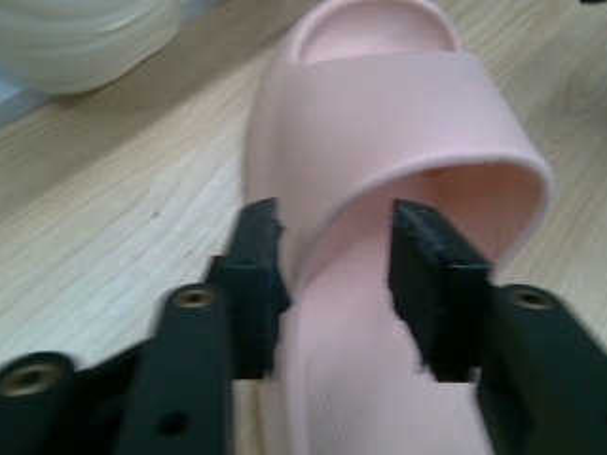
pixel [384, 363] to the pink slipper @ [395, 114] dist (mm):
103
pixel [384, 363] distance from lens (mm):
175
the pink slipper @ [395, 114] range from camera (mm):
134
